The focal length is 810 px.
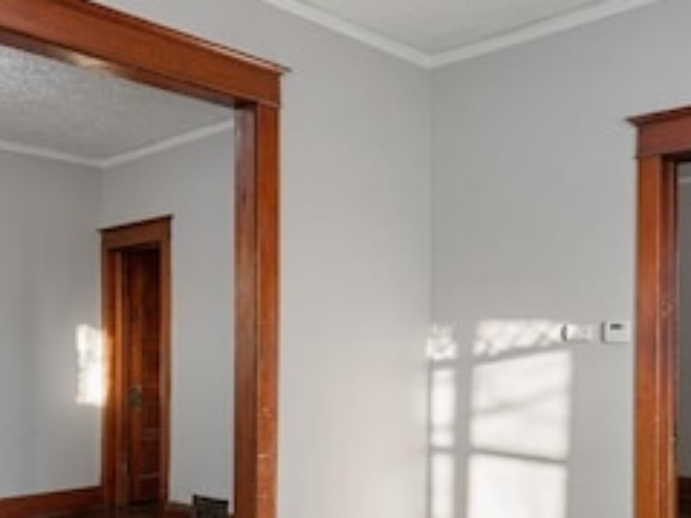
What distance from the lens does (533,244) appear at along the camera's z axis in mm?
3900

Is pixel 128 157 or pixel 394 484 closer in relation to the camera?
pixel 394 484

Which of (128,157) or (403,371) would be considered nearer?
(403,371)

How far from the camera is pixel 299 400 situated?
3.80m

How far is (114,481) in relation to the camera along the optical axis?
6.96m

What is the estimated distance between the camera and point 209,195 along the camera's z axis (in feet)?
20.4

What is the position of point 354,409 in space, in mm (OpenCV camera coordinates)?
(62, 761, 4014)

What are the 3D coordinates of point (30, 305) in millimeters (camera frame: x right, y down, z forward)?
(-2391, 416, 6868)

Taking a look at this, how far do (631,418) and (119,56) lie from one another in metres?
2.54

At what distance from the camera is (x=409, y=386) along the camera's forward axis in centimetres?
427

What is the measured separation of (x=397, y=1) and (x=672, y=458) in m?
2.43

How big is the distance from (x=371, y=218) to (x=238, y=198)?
2.33 feet

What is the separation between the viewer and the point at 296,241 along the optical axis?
12.6 ft

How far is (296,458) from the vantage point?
376 centimetres

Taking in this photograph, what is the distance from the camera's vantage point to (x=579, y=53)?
381cm

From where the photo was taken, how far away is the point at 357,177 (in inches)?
164

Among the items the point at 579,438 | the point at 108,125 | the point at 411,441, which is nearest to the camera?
the point at 579,438

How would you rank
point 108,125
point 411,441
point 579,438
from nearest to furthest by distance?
point 579,438
point 411,441
point 108,125

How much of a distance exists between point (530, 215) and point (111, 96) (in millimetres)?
2924

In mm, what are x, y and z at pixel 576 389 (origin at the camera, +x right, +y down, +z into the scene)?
(1096, 614, 3626)

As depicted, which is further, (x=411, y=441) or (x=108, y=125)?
(x=108, y=125)

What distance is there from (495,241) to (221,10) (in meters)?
1.62

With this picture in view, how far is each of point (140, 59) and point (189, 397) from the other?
11.3 ft
